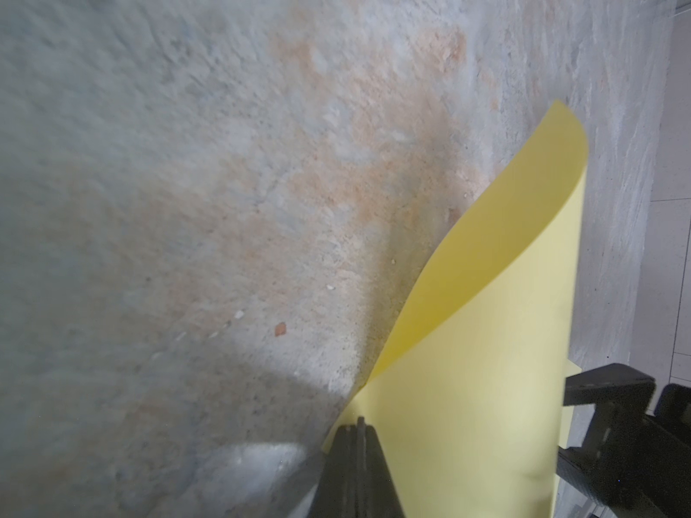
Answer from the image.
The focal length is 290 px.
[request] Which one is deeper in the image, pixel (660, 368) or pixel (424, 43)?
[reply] The farther one is pixel (660, 368).
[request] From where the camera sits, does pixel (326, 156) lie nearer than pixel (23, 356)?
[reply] no
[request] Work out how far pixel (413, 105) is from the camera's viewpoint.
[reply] Its depth is about 10.3 centimetres.
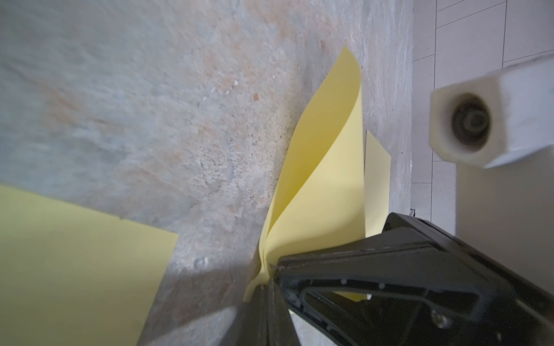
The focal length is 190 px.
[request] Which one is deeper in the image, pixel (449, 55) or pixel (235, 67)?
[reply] The farther one is pixel (449, 55).
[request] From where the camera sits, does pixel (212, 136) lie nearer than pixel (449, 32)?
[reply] yes
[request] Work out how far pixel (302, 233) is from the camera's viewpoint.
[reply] Its depth is about 9.8 centimetres.
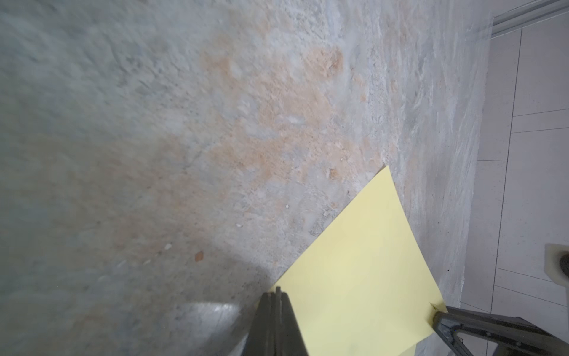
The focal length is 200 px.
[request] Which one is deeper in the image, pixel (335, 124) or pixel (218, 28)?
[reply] The farther one is pixel (335, 124).
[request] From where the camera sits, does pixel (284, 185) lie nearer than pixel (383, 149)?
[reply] yes
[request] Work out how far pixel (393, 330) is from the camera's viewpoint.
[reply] Its depth is about 17.3 centimetres.
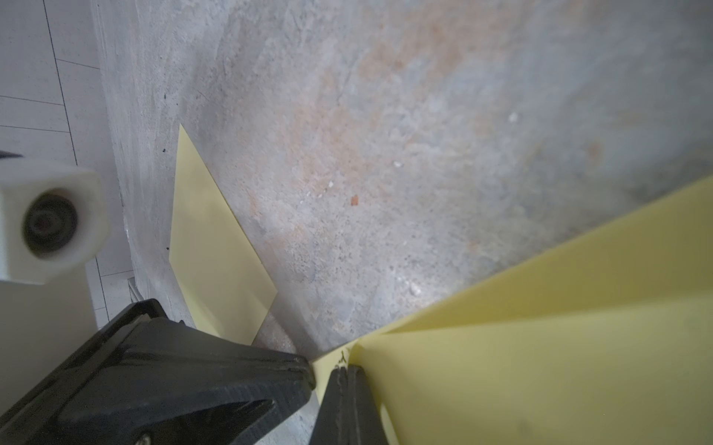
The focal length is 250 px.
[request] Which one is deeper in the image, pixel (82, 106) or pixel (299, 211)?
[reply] The farther one is pixel (82, 106).
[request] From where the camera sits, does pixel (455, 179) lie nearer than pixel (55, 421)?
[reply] yes
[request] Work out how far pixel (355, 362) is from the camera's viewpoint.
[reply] Its depth is about 9.7 centimetres.
